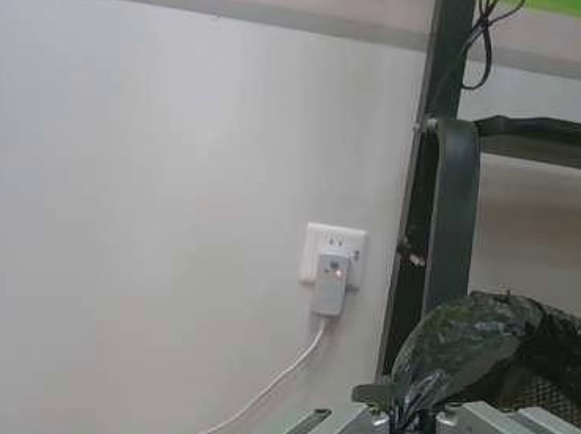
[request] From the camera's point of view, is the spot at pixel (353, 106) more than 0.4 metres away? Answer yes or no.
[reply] Yes.
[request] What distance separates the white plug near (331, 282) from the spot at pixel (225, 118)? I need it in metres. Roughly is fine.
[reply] 0.27 metres.
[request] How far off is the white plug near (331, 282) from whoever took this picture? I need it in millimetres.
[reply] 848 millimetres.
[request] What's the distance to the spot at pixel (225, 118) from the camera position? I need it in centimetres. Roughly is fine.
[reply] 87 centimetres.
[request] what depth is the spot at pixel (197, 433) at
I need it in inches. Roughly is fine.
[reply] 36 inches.
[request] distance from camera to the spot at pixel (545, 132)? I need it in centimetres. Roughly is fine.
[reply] 56 centimetres.
